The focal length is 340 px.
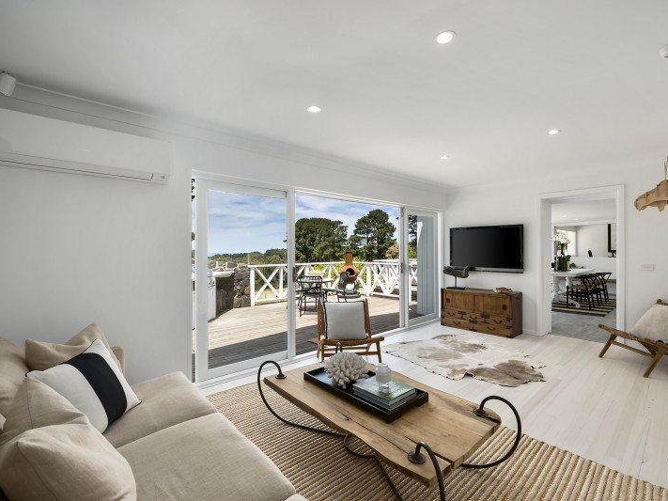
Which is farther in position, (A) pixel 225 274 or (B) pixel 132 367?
(A) pixel 225 274

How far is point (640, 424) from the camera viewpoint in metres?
2.53

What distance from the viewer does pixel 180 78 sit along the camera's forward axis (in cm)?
234

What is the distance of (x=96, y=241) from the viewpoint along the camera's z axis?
8.90 feet

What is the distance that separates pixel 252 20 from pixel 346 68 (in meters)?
0.65

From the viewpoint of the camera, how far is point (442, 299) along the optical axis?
19.2 feet

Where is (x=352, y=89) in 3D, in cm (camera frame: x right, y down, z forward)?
(14, -115, 244)

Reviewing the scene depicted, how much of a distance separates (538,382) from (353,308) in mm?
1978

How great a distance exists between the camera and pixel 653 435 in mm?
2379

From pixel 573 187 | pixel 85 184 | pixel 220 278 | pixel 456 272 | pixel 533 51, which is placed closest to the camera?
pixel 533 51

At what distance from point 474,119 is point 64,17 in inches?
112

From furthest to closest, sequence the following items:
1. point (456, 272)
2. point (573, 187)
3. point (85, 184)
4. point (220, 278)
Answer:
point (456, 272) > point (573, 187) > point (220, 278) > point (85, 184)

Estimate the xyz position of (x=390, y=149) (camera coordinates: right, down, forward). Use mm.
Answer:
(645, -1142, 3876)

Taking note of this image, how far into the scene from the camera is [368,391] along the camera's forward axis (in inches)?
82.6

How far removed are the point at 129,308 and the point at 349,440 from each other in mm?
2018

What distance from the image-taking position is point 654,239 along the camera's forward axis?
13.5 feet

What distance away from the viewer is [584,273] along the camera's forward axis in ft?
26.3

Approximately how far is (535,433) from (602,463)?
16.1 inches

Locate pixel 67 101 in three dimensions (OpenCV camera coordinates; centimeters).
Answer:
(-197, -110, 258)

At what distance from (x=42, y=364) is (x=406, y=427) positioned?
6.65ft

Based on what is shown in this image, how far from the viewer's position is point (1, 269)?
7.78 feet

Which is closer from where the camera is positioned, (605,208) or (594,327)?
(594,327)

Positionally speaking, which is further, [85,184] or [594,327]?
[594,327]
